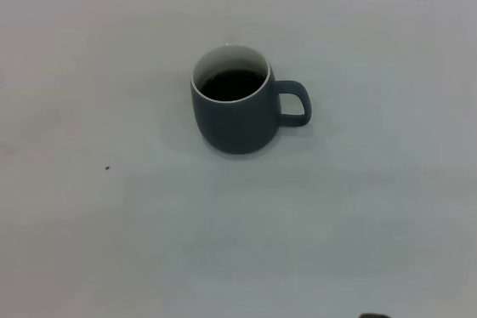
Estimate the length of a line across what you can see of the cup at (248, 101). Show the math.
Real span ≈ 11.0 cm
Opposite edges: (219, 48), (269, 140)
Span in the image = sqrt((269 - 219)^2 + (140 - 48)^2) = 105 px
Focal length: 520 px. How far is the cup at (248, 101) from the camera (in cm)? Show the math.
Distance from the camera = focal length * real span / span in the image = 520 * 11.0 / 105 = 54.5 cm
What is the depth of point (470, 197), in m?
0.539
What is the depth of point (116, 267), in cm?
51.9
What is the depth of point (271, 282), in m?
0.503
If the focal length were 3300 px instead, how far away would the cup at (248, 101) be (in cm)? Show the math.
Distance from the camera = focal length * real span / span in the image = 3300 * 11.0 / 105 = 345.7 cm
